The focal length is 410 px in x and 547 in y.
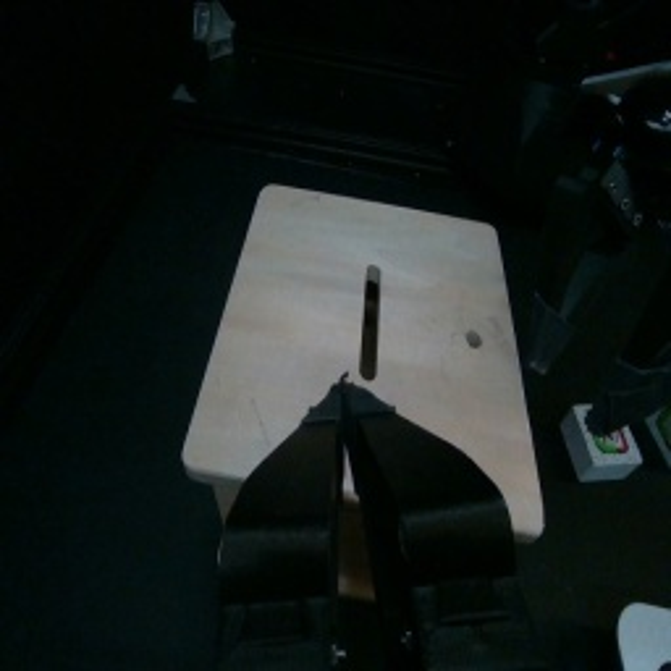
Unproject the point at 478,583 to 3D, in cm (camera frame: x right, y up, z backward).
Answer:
(2.5, -3.2, -7.2)

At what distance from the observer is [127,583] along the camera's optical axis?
0.271 m

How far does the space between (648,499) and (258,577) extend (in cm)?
37.2

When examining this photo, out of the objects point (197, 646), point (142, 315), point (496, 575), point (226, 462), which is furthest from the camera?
point (142, 315)

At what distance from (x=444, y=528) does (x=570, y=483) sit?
1.018 ft

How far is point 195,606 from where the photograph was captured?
0.877 feet

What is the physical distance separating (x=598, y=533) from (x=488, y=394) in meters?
0.203

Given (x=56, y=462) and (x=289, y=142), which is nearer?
(x=56, y=462)

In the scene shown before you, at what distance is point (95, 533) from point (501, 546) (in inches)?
11.82

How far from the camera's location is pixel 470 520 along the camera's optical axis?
0.073 metres

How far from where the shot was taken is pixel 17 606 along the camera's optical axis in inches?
10.19

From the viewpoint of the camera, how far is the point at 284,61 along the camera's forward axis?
62.1cm

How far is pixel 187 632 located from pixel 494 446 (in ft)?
0.693

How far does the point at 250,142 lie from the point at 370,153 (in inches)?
6.07

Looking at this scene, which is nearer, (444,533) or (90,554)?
(444,533)

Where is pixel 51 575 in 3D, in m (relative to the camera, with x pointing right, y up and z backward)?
(-0.189, -0.118, -0.269)

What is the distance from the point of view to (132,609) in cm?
26.4

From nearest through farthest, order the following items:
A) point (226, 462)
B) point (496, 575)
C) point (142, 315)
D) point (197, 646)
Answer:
point (496, 575) < point (226, 462) < point (197, 646) < point (142, 315)

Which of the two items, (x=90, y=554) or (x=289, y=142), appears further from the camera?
(x=289, y=142)

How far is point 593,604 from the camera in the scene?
11.32 inches

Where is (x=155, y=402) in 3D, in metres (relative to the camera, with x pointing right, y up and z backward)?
(-0.151, -0.040, -0.342)

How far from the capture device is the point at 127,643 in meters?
0.254

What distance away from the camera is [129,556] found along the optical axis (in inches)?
11.00
